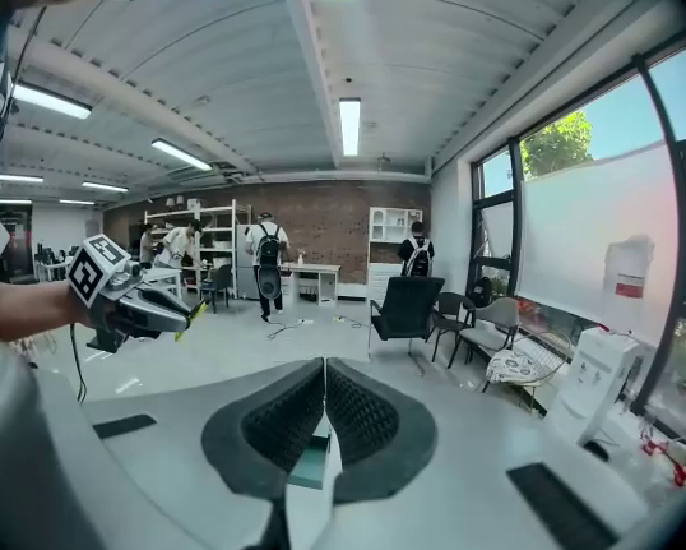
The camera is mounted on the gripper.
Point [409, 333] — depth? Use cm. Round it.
187 centimetres.

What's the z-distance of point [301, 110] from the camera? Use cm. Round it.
223 centimetres.

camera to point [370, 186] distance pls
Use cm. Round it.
427 centimetres.

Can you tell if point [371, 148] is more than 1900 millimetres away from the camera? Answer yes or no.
Yes.

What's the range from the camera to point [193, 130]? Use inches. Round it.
84 inches.

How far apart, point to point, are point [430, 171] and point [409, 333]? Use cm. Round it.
370 centimetres.

